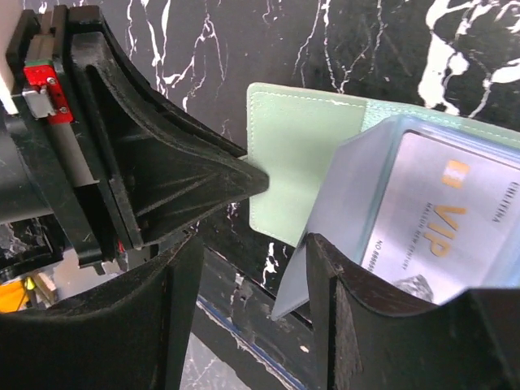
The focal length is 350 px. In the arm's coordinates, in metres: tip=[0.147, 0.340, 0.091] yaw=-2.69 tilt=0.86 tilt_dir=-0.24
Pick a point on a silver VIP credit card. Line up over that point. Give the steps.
Silver VIP credit card: pixel (454, 220)
Where the gripper would land: (343, 192)
Error right in the image ≈ 0.063 m
Error up in the image ≈ 0.005 m (measured parallel to the ground, though from here the point appears below the landing spot)
Image right, in the arm's axes = (cos(yaw), sin(yaw)) = (cos(-2.69), sin(-2.69)) = (-0.900, -0.436)
Image up, in the arm's axes = (-sin(yaw), cos(yaw)) = (0.436, -0.900)
Move = error right · image right + error up · image up = 0.063 · (-0.900, -0.436) + 0.005 · (0.436, -0.900) = (-0.055, -0.032) m
Goal = tip + move = (0.147, 0.340) + (-0.055, -0.032) = (0.092, 0.308) m
Distance to move = √((-0.055)² + (-0.032)²) = 0.064 m
Already lined up (within 0.02 m)? 0.064 ≥ 0.02, so no
